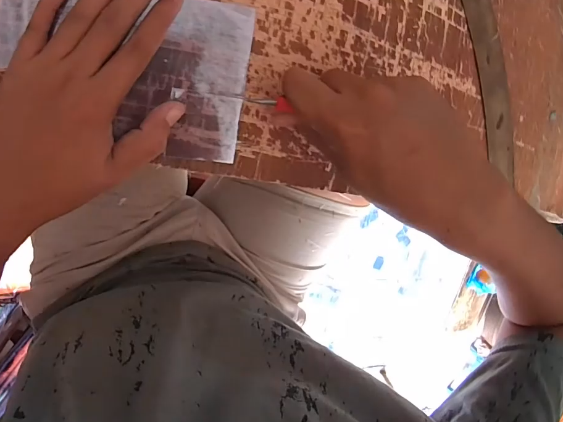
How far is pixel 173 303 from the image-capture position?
34.0cm

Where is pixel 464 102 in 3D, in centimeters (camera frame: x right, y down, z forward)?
(17.9, -9.2, 32.0)

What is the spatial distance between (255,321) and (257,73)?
0.24 meters

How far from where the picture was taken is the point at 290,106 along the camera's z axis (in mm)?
223

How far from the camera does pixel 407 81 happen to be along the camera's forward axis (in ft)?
0.69

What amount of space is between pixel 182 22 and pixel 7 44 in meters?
0.12

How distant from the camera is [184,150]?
0.25 m

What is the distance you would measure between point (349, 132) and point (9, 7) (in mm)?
223

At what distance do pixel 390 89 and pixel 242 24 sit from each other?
0.10 m

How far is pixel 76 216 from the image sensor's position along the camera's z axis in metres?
0.39

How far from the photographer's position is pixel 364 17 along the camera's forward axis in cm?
25.6

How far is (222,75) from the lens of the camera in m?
0.23

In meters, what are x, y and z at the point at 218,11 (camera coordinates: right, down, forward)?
(-0.036, -0.127, 0.216)

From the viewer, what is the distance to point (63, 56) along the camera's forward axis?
6.83 inches

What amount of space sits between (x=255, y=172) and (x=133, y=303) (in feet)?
0.58

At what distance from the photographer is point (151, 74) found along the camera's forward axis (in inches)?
8.60

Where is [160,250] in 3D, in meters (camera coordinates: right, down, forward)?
(-0.133, 0.047, 0.410)
